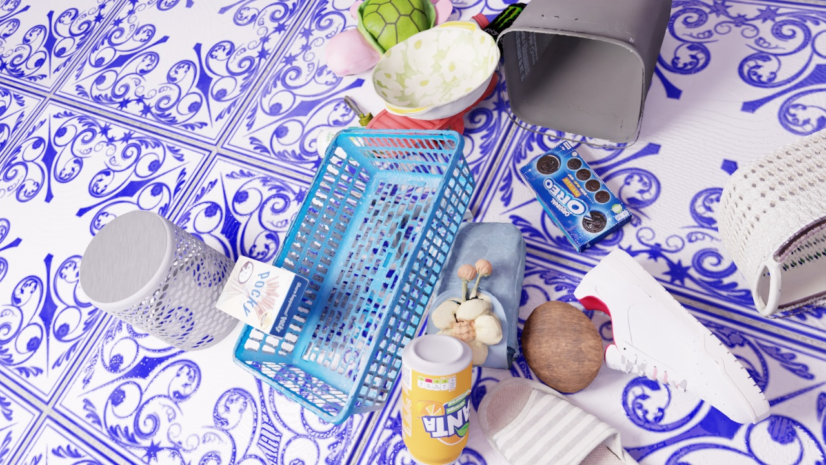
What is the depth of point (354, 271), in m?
0.728
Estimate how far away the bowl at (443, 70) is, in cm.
87.1
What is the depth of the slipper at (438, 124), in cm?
92.2
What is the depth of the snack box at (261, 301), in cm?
78.5
